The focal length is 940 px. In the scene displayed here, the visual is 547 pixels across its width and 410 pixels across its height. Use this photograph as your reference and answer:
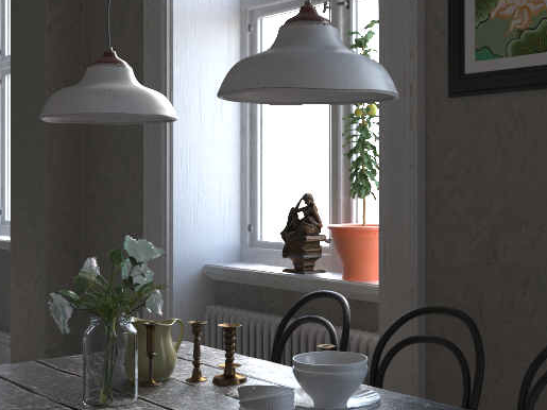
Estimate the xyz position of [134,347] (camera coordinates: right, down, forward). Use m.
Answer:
(-0.34, 0.35, 2.37)

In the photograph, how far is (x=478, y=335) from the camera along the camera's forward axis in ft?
8.47

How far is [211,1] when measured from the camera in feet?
14.2

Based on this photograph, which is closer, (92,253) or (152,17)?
(152,17)

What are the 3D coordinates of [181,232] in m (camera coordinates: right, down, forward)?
(-0.41, 0.12, 4.25)

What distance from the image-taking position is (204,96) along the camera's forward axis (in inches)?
170

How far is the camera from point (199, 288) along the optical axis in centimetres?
431

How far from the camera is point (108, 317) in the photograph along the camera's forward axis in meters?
2.37

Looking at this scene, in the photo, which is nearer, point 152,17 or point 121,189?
point 152,17

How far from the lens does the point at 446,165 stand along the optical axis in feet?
9.50

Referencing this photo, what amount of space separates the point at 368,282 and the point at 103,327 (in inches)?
54.7

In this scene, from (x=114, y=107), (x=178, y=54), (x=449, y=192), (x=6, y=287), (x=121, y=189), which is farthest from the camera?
(x=6, y=287)

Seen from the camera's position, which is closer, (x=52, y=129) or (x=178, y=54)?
(x=178, y=54)

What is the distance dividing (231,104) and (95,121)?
1603 mm

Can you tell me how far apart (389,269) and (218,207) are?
4.77 ft

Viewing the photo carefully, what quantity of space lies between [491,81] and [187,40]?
1879mm

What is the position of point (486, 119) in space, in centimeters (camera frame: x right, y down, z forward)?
(64, -25, 276)

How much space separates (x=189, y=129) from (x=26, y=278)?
1.40 m

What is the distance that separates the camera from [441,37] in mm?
2905

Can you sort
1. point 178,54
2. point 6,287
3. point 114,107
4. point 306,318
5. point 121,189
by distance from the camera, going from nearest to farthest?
point 114,107 → point 306,318 → point 178,54 → point 121,189 → point 6,287

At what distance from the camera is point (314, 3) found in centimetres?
403

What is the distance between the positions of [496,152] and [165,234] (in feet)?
6.25

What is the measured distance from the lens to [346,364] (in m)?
2.15
